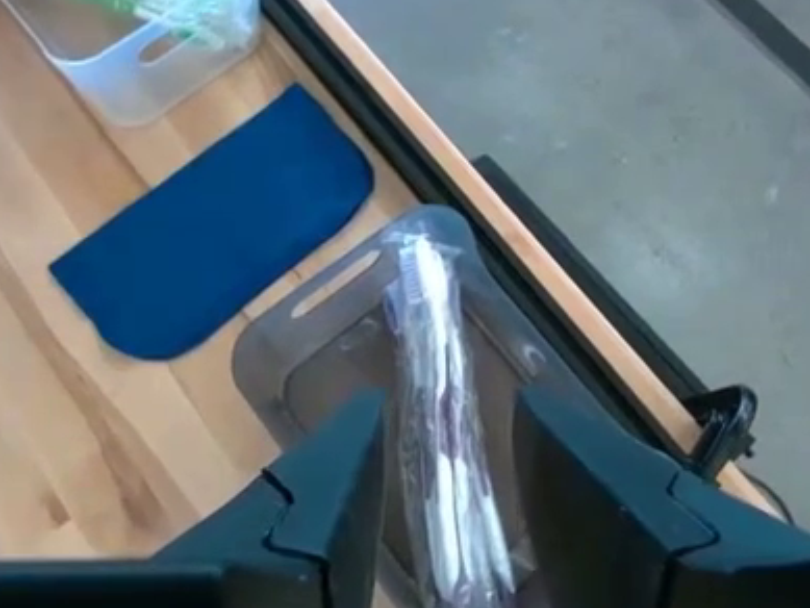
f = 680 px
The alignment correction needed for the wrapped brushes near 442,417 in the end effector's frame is 1 centimetre right and 11 centimetres down.
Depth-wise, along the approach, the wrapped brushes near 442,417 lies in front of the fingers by 20 centimetres.
